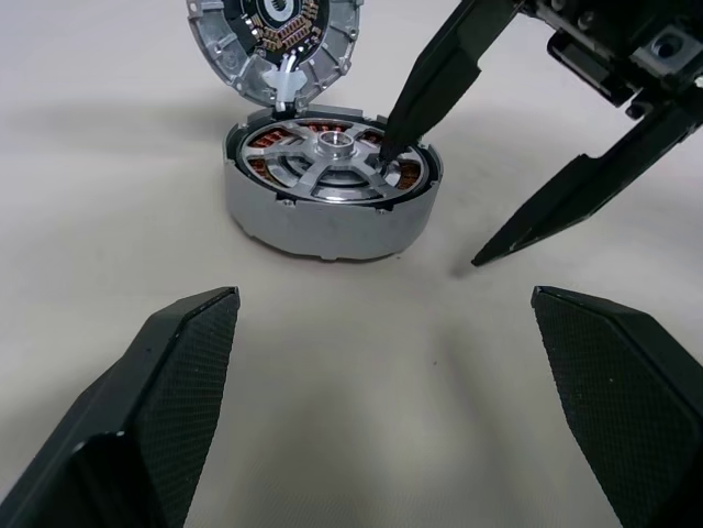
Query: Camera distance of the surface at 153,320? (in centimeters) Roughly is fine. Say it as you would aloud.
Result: Eight centimetres.
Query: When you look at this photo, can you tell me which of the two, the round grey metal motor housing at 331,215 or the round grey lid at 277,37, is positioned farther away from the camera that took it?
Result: The round grey lid.
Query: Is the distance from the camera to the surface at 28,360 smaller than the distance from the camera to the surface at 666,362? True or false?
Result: False.
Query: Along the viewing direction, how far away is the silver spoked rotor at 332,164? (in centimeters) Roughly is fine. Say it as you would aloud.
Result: Eighteen centimetres.
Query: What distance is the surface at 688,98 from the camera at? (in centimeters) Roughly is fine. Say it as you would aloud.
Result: Twelve centimetres.
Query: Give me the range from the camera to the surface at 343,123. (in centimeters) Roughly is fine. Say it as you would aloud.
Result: Twenty-two centimetres.
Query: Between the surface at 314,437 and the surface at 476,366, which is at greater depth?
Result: The surface at 476,366.
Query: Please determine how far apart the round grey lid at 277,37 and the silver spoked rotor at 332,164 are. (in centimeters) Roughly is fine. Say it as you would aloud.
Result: Eight centimetres.
